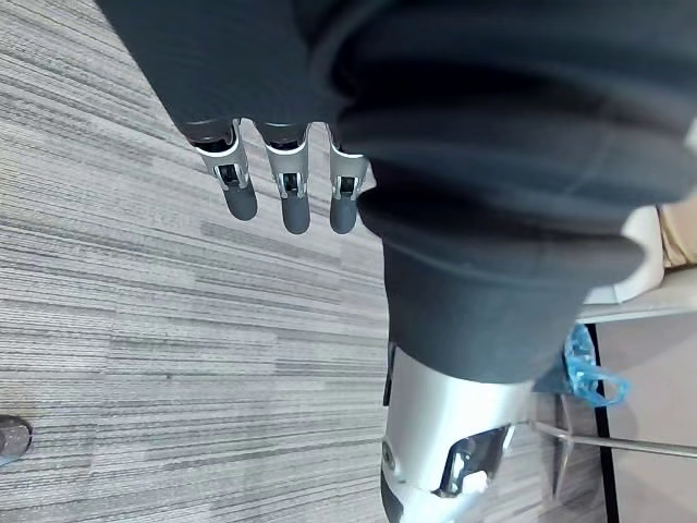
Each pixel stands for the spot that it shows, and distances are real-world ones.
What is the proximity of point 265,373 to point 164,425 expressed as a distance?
0.174 meters

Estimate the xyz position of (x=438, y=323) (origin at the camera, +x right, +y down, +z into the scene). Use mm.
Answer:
(18, 11, 72)

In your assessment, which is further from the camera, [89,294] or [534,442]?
[534,442]

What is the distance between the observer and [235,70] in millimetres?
71

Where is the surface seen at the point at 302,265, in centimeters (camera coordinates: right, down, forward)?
(-11.8, -1.4, 70.8)

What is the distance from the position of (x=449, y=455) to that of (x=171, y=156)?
0.648 meters

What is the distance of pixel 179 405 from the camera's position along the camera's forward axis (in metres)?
0.531

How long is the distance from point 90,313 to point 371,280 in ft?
1.794

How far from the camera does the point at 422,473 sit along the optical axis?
0.284ft

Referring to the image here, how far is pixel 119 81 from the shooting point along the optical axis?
1.765 feet

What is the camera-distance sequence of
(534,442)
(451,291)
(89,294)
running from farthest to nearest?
(534,442), (89,294), (451,291)

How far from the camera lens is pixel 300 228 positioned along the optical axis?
209 millimetres

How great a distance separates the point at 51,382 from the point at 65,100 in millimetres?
411

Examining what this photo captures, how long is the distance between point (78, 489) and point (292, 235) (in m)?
0.515

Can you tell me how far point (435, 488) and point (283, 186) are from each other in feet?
0.472

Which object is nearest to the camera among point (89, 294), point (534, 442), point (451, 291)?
point (451, 291)

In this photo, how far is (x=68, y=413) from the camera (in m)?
0.448

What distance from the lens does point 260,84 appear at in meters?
0.074

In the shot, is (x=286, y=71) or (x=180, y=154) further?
(x=180, y=154)

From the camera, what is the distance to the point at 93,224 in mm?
491

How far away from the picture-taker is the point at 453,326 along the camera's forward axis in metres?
0.071

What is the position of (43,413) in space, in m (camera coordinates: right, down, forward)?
(-0.416, 0.188, 0.431)
